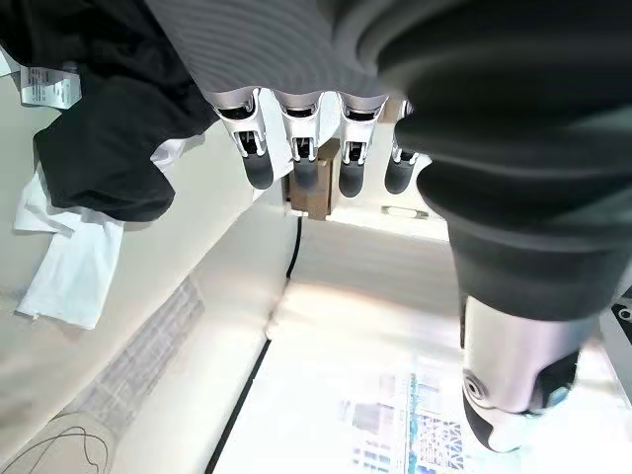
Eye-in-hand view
Along the camera's viewing axis, point [276, 448] is 2075 mm out.
The scene depth at point [79, 427] is 934 mm.
Of point [485, 193] and point [373, 427], the camera is closer to point [485, 193].
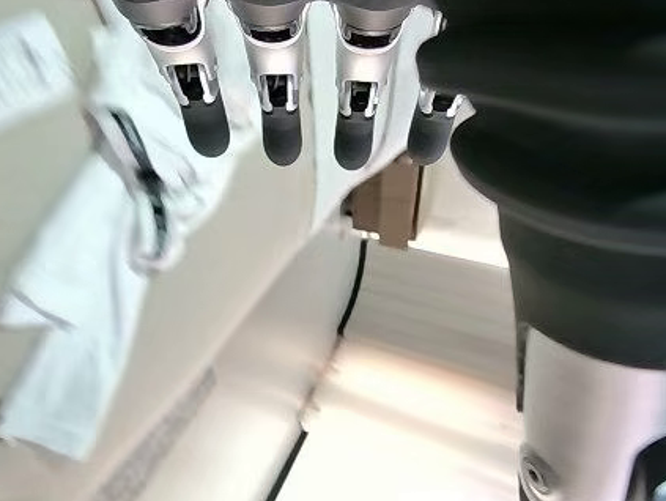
Along the camera's viewing axis, point [512, 2] is 51 mm out.
The scene depth at point [469, 460] is 2287 mm.
Of point [644, 419] and point [400, 452], the camera is closer to point [644, 419].
